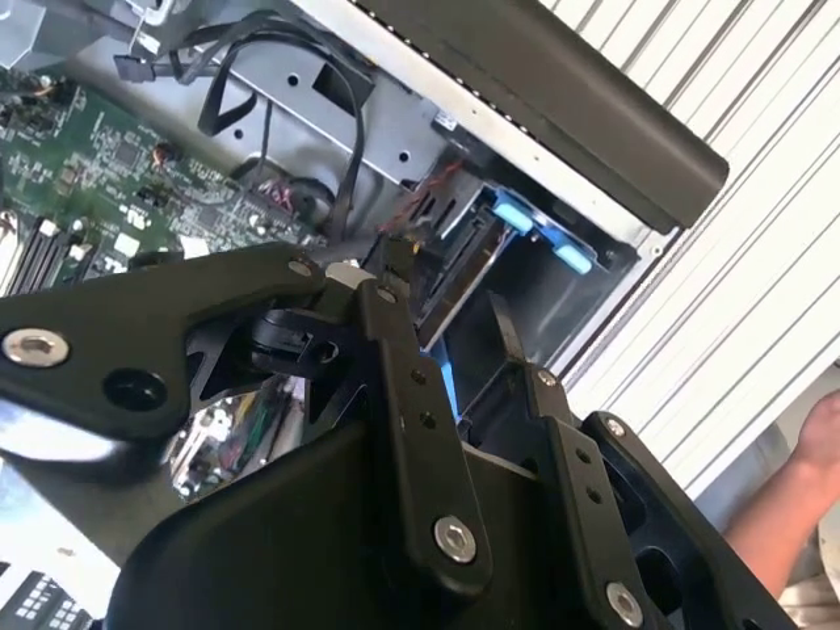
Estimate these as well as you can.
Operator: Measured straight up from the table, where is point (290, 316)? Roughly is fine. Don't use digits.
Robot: Twenty-five centimetres.
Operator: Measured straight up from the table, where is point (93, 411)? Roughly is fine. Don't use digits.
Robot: Thirty centimetres.
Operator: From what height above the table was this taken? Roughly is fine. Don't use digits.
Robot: Thirty-five centimetres.
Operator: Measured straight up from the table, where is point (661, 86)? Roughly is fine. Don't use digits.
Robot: Zero centimetres.
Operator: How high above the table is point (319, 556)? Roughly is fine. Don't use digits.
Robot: Thirty centimetres.
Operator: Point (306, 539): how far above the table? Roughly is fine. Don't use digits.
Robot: Thirty centimetres.
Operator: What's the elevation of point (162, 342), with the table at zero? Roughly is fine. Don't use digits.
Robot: Twenty-eight centimetres.
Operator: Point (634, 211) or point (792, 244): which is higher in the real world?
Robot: Point (634, 211).
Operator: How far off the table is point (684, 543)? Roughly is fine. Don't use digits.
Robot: Twenty-eight centimetres.
